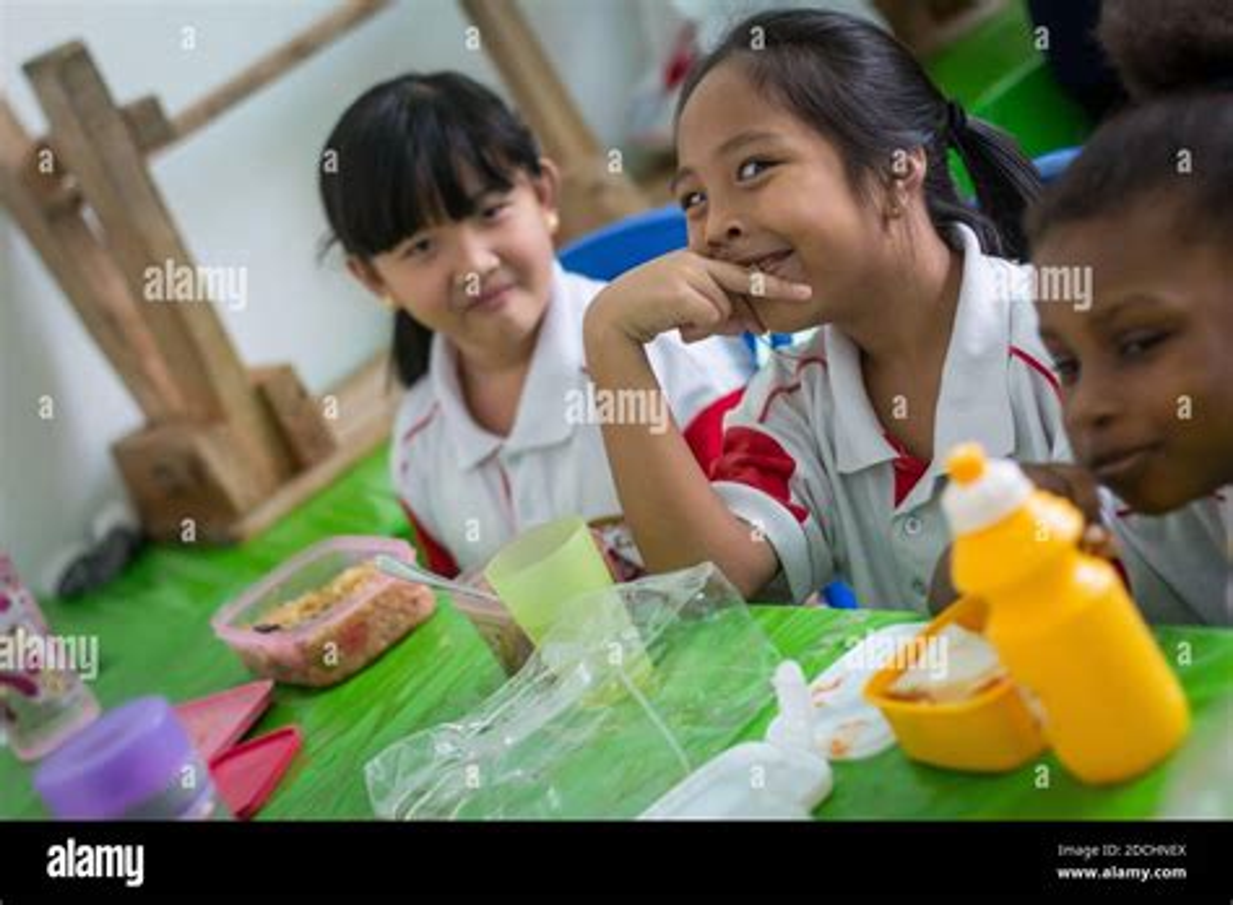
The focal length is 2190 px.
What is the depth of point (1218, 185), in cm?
115.3
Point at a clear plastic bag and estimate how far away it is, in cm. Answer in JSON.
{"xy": [594, 711], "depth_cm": 131.2}
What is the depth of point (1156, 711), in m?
1.085
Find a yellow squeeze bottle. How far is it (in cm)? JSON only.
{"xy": [1062, 622], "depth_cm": 104.5}
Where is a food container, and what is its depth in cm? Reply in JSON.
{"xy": [323, 612], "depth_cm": 162.1}
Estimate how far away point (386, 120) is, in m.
1.757
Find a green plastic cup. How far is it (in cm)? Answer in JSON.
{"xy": [563, 589], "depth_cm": 136.2}
